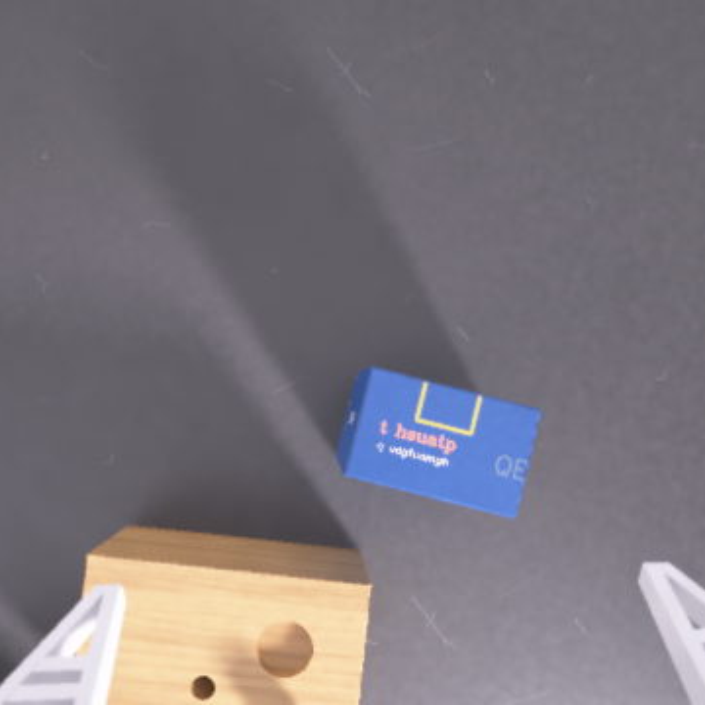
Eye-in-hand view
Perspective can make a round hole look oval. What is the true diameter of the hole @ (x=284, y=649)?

~2 centimeters

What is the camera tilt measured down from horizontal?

~86 degrees

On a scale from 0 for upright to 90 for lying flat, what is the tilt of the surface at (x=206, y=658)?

~90 degrees

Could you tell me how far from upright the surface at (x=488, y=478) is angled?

~90 degrees

